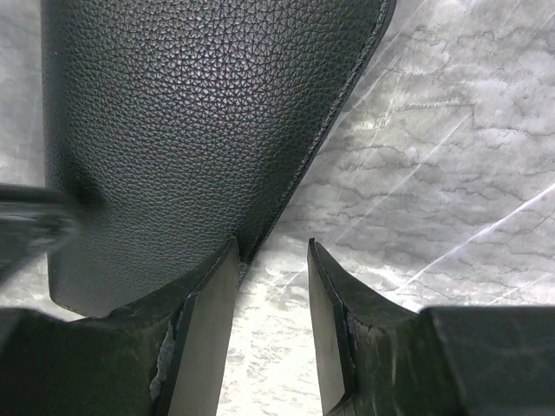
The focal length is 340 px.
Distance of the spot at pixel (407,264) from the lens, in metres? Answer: 0.156 m
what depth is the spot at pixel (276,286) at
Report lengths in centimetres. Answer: 18.4 cm
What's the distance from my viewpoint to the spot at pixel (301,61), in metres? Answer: 0.108 m
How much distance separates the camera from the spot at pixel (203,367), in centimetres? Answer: 8.8 cm
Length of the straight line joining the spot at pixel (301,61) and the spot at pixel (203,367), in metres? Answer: 0.094 m
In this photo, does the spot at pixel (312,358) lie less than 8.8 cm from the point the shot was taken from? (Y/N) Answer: N
